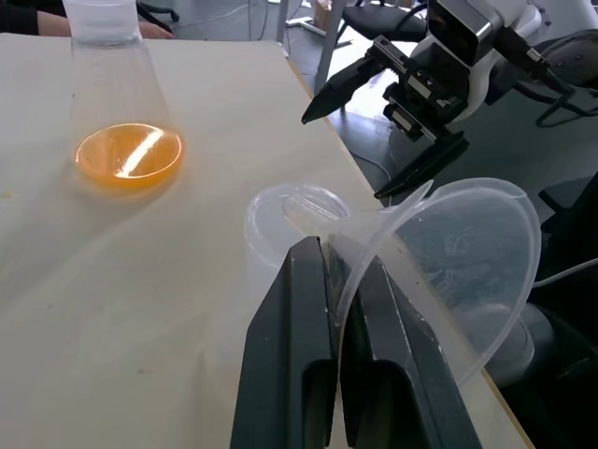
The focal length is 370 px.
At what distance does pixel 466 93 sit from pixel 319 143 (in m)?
0.22

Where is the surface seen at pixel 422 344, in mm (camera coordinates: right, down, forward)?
(21, 20, 61)

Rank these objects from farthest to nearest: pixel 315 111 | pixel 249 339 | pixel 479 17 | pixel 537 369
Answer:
pixel 537 369, pixel 315 111, pixel 479 17, pixel 249 339

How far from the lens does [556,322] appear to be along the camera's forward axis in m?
0.41

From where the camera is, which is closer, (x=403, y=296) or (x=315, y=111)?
(x=403, y=296)

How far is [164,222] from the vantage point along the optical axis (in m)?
0.31

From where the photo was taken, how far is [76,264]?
273 millimetres

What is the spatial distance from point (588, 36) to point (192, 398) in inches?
15.06

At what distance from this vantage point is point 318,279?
6.9 centimetres

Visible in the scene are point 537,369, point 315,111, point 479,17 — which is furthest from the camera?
point 537,369

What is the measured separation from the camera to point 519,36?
8.20 inches

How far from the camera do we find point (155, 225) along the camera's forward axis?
31.0 cm

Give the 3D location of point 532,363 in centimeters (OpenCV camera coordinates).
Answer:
(25.7, 14.9, 40.0)

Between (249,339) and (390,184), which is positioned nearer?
(249,339)

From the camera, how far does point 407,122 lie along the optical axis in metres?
0.25

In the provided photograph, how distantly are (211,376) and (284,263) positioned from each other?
0.18 metres

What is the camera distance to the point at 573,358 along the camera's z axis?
14.93 inches

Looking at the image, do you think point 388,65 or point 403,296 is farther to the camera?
point 388,65

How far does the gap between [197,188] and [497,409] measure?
0.30 metres

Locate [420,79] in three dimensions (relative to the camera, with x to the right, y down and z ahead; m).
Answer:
(0.080, -0.096, 0.238)

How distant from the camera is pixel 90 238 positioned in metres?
0.29

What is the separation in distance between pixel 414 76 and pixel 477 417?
23.2cm

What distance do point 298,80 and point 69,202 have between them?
1.145 ft
